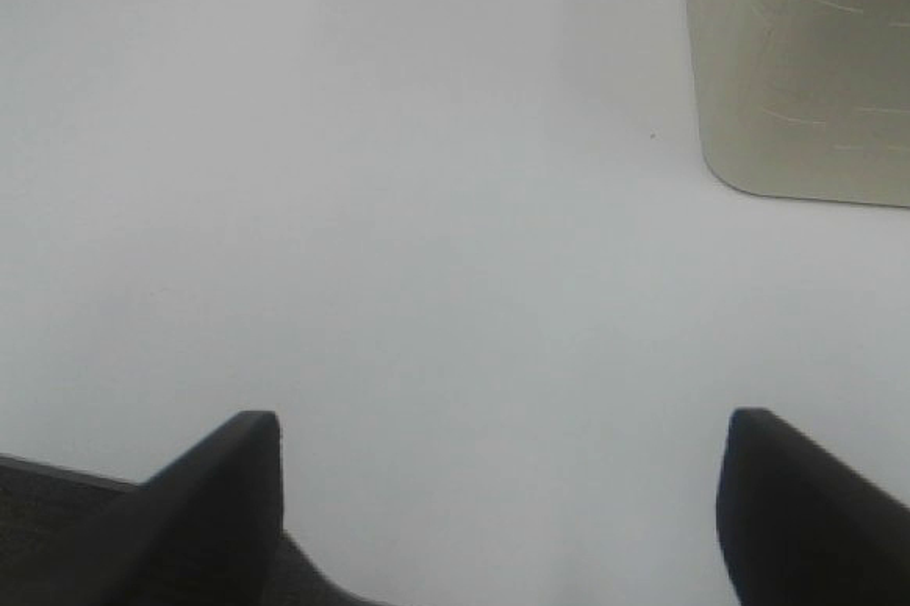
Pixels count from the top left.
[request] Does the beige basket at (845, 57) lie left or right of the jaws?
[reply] right
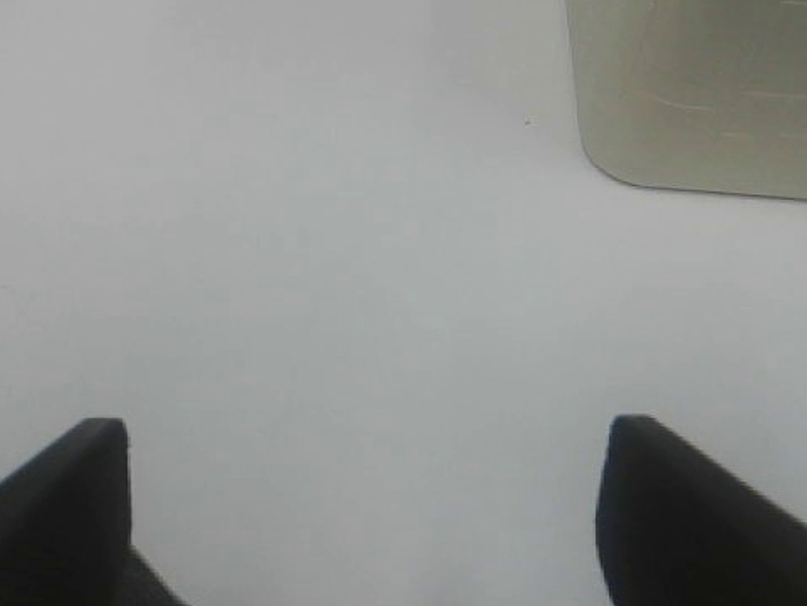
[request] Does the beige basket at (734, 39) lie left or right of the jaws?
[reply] right
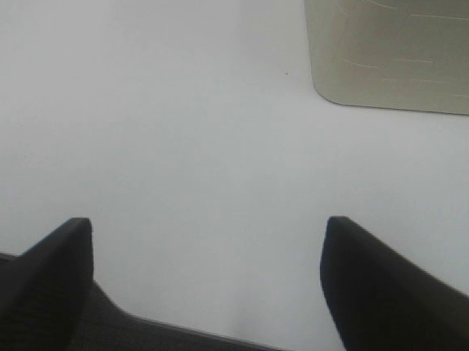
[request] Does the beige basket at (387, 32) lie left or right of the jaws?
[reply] right
